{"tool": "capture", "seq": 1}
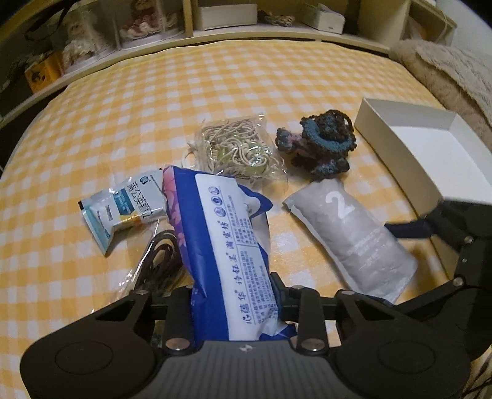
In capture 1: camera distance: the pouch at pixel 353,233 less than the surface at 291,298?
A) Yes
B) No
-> B) No
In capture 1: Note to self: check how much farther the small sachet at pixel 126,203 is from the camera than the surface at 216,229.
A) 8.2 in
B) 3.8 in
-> B) 3.8 in
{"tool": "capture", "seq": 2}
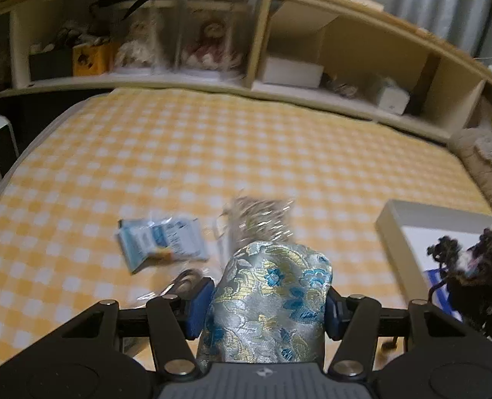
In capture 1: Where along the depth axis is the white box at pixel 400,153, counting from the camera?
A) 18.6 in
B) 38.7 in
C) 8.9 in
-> C) 8.9 in
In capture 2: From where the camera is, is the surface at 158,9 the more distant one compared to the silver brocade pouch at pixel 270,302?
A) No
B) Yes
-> B) Yes
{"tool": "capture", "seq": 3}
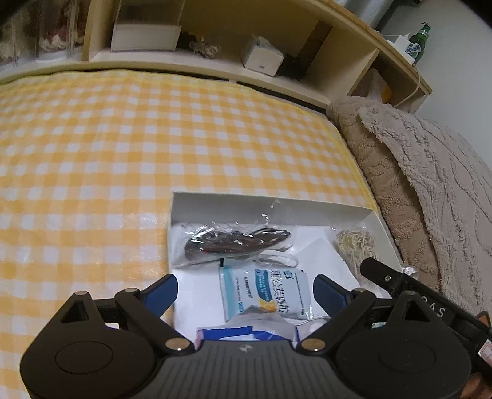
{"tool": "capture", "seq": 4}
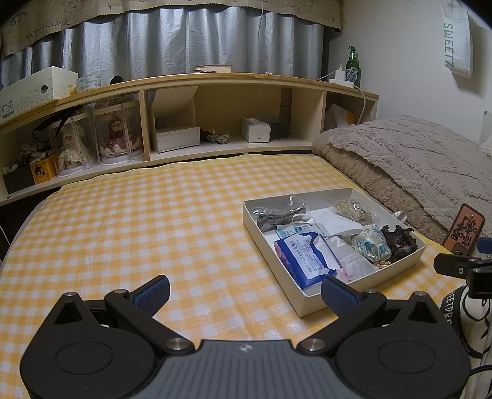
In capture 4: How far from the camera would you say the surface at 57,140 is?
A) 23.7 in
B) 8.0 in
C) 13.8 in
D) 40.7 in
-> A) 23.7 in
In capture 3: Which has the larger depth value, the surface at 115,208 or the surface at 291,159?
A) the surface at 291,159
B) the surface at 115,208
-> A) the surface at 291,159
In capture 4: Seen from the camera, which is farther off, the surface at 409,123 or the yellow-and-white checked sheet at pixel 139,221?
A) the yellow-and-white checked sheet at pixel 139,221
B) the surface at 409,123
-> B) the surface at 409,123
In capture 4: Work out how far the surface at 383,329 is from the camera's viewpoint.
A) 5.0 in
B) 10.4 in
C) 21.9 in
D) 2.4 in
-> D) 2.4 in
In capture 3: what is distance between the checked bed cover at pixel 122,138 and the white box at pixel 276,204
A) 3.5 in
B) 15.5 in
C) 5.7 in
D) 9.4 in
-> D) 9.4 in
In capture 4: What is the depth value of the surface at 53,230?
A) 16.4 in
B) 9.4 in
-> A) 16.4 in
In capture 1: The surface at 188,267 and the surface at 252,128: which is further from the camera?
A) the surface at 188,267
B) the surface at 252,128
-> B) the surface at 252,128
